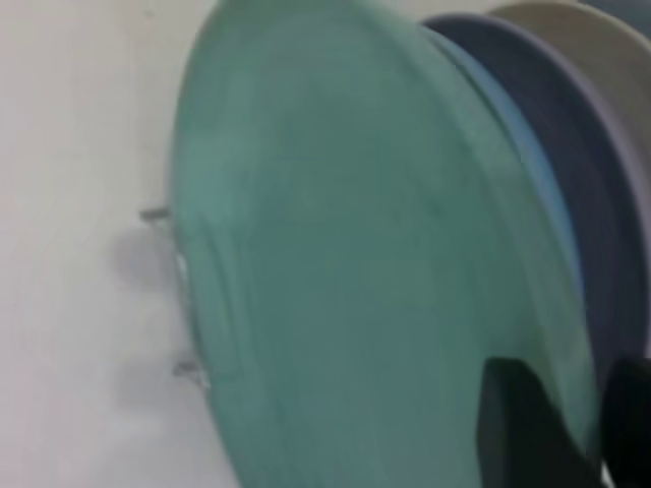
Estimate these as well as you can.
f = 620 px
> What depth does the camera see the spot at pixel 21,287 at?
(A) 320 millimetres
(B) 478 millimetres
(A) 320 millimetres
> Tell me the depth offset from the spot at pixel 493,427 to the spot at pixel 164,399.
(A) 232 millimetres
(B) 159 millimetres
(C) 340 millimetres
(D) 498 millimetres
(A) 232 millimetres
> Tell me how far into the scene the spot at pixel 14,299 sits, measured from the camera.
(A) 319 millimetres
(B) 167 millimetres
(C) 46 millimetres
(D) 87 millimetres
(A) 319 millimetres
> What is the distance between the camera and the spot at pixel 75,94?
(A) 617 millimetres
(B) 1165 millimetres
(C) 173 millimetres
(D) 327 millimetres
(D) 327 millimetres
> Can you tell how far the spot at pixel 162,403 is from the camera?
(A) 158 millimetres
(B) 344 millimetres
(B) 344 millimetres
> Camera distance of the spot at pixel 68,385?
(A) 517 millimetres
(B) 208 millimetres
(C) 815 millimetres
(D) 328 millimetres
(D) 328 millimetres
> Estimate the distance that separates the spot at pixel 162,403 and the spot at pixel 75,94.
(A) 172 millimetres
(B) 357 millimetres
(A) 172 millimetres
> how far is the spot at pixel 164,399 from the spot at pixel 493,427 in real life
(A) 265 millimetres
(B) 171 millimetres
(A) 265 millimetres
